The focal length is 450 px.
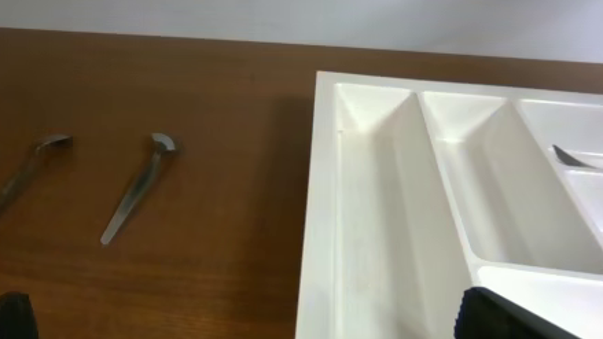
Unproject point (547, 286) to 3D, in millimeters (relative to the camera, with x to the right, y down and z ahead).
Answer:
(132, 63, 258)

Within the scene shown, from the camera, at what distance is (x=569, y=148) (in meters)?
0.435

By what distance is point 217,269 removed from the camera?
298mm

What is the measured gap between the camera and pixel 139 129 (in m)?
0.418

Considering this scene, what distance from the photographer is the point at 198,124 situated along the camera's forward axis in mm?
435

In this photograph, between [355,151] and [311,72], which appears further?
[311,72]

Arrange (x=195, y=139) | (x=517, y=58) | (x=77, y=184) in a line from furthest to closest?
(x=517, y=58), (x=195, y=139), (x=77, y=184)

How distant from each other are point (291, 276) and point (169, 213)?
0.108m

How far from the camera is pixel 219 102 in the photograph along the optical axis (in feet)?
1.540

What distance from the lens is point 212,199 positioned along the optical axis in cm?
35.1

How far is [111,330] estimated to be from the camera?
255 millimetres

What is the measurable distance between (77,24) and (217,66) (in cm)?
23.0

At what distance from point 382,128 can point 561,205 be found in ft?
0.531

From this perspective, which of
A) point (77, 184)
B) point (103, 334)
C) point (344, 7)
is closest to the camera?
point (103, 334)

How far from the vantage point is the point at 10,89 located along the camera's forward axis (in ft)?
1.511

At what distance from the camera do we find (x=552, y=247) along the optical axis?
0.315m

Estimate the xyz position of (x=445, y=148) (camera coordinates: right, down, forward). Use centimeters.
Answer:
(13.3, -2.0, 43.3)

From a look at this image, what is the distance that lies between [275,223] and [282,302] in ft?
0.232

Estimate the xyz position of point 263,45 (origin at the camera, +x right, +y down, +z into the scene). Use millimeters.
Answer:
(-53, -166, 593)

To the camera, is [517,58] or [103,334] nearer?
[103,334]

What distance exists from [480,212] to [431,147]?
0.069m

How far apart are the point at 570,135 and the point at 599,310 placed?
211 mm

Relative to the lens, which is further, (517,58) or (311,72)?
(517,58)
